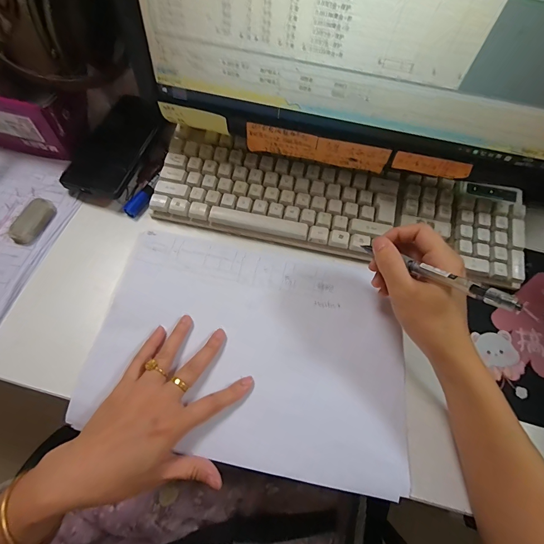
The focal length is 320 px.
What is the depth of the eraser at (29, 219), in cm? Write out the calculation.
Endpoints: (49, 200), (15, 242)
Real span ≈ 6.3 cm
Span in pixels = √((49 - 15)² + (242 - 200)²) = 54 px
Depth = focal length × real span / span in pixels = 320 × 6.3 / 54 = 37.3 cm
